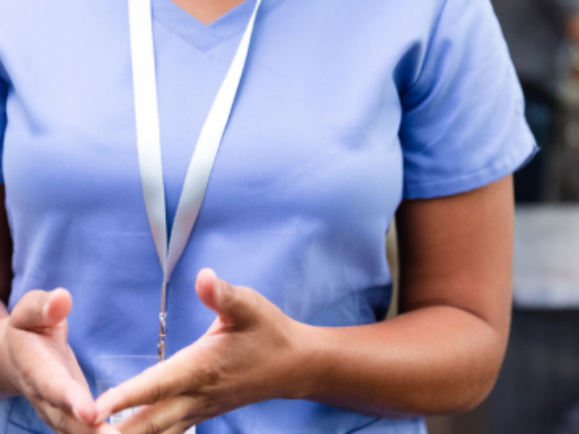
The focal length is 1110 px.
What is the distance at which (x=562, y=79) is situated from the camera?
161 inches

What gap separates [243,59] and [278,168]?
9 cm

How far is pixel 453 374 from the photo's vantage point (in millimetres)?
944

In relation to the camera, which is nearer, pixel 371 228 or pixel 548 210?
pixel 371 228

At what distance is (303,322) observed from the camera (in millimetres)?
894

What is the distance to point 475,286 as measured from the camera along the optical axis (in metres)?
0.96

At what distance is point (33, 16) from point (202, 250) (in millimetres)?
239

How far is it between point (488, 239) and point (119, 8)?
367mm

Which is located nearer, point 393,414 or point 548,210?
point 393,414

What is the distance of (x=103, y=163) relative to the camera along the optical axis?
0.85 m

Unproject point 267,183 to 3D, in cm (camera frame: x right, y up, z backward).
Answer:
(-2, 3, -86)

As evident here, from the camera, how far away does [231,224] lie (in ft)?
2.83

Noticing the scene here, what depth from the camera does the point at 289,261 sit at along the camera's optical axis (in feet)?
2.85

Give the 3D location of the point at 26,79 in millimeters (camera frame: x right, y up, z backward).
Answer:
(-209, 109, -875)

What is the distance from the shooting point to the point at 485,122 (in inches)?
36.6

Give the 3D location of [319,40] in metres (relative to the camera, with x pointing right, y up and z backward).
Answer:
(0.02, 0.14, -0.91)

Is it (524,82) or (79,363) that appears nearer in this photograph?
(79,363)

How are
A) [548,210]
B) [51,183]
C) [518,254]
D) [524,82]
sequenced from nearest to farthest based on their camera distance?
[51,183] < [518,254] < [548,210] < [524,82]

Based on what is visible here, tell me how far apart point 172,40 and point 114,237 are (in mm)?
167

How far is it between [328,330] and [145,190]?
177 millimetres

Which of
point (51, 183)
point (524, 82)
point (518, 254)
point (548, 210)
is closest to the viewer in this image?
point (51, 183)

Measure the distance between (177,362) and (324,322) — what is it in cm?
21

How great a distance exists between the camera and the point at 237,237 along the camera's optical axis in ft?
2.84
